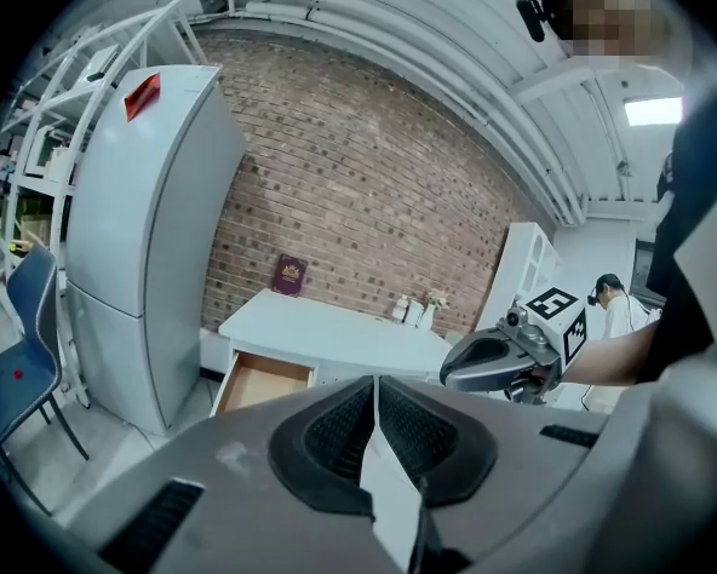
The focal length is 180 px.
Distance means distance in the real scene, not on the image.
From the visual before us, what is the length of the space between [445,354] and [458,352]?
87.5 cm

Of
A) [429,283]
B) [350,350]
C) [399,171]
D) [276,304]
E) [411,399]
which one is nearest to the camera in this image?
[411,399]

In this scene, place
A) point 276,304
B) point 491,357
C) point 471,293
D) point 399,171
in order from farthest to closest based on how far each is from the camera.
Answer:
1. point 471,293
2. point 399,171
3. point 276,304
4. point 491,357

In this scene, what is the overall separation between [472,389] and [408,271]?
1.14 meters

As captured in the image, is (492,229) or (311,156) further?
(492,229)

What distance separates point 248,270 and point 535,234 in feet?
7.21

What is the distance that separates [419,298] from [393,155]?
103.3 cm

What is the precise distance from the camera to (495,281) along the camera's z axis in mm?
1438

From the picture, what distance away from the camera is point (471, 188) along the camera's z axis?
49.40 inches

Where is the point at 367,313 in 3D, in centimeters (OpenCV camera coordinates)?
(6.2, 18.0, 125.2)

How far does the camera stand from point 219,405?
17.29 inches

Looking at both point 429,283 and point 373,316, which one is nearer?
point 373,316

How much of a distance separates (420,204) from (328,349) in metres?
1.11

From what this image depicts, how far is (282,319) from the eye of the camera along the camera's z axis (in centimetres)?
74.8

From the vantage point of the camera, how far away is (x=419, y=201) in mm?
1169

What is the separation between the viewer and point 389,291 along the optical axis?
125.8 centimetres

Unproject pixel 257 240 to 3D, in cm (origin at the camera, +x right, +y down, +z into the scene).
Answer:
(-58.2, -26.7, 97.6)

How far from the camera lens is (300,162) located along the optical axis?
93.4 centimetres

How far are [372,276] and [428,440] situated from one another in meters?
1.15

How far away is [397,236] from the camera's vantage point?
1.19 m

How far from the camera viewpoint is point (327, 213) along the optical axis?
1.04 m

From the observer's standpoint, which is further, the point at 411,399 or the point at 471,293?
the point at 471,293

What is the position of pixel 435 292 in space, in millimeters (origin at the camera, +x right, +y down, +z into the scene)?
(541, 39, 1226)
